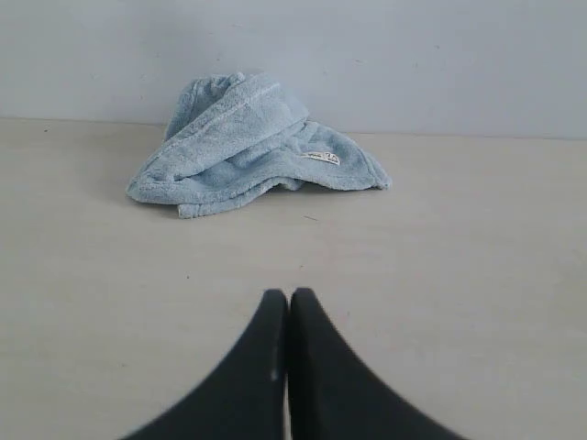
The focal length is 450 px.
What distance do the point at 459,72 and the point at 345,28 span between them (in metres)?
0.161

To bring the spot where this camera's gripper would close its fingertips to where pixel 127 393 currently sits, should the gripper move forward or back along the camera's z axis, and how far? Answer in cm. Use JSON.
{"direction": "forward", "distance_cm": 20.1}

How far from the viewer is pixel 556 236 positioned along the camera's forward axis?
43.5 cm

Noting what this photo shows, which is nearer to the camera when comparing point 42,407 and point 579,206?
point 42,407

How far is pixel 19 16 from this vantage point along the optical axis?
0.712 m

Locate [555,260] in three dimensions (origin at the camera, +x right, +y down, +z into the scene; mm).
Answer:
(234, 54, 406)

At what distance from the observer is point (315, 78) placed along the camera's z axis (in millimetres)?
648

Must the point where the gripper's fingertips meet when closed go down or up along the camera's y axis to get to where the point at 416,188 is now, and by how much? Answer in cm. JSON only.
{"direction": "up", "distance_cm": 4.6}

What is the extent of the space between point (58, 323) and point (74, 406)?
3.66 inches

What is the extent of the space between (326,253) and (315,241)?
23 mm

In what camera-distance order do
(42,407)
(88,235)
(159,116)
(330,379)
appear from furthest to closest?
(159,116) → (88,235) → (42,407) → (330,379)

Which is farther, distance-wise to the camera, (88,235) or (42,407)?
(88,235)

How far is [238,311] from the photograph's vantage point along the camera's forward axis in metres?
0.382

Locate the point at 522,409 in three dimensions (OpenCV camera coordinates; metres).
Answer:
(0.146, 0.133, 0.290)

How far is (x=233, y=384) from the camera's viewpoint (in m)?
0.073

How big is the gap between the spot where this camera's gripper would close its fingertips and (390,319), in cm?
26.1

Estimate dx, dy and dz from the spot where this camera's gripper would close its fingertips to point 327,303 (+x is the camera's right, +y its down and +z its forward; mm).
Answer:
(31, 55, 261)

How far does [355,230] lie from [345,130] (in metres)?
0.255

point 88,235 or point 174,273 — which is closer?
point 174,273

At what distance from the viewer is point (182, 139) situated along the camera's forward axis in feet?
1.829

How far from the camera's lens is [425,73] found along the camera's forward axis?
0.607 metres

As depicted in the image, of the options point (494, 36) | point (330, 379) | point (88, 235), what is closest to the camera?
point (330, 379)

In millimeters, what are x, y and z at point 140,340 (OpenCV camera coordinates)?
(-121, 112, 363)

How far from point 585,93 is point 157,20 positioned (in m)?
0.584

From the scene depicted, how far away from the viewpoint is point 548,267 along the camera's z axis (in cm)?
40.0

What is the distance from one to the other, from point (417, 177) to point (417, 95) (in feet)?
0.454

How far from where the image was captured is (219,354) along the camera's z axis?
345 mm
